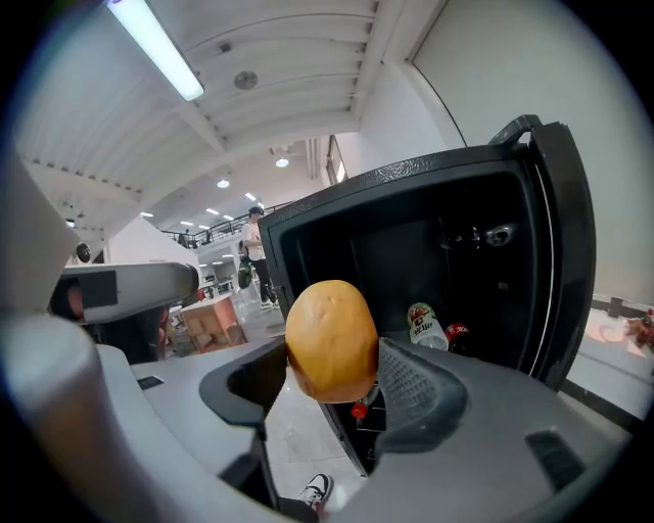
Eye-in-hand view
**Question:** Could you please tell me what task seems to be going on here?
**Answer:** The robot seems to be moving a round yellow-orange item into or out of an open black container.

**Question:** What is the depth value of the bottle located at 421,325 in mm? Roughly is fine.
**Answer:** approximately 314 mm

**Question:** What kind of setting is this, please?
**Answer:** A bright indoor space with a high white ceiling

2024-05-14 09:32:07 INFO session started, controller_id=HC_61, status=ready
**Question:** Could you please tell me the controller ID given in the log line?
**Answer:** HC_61

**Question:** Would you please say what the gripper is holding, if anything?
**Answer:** A yellow-orange, fruit-like object

